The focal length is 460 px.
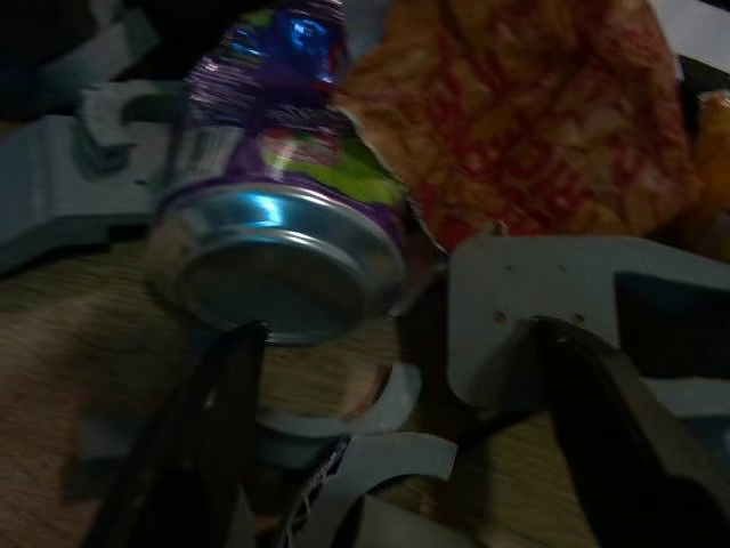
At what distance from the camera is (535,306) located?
0.113m

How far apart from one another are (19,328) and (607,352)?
140 mm

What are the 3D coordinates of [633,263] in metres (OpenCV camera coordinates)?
(0.070, -0.001, 0.119)

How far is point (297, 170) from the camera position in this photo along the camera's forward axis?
0.307ft

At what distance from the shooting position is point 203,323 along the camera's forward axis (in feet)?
0.349

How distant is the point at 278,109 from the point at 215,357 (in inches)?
2.24

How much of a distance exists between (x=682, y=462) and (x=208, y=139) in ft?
0.331

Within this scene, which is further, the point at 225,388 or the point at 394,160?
the point at 394,160

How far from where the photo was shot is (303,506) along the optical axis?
0.101 meters

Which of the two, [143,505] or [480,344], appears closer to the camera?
[143,505]

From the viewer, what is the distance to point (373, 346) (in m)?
0.135

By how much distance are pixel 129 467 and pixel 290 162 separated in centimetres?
6.0

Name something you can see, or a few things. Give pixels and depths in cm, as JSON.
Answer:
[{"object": "purple can", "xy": [286, 228], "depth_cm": 8.9}]

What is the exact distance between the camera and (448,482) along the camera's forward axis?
0.397 ft

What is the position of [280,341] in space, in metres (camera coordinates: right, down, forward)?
(-0.020, 0.018, 0.111)

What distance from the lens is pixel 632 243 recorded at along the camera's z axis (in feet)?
0.395

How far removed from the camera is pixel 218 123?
102mm

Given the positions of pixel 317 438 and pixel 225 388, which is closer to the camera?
pixel 225 388
